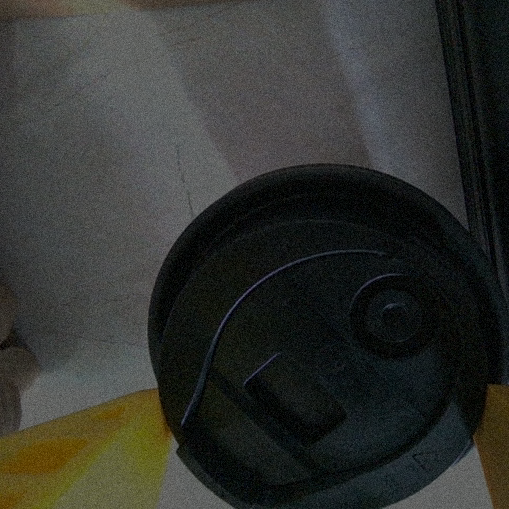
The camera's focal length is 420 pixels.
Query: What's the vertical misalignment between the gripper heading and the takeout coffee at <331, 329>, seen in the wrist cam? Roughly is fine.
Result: 1 in up
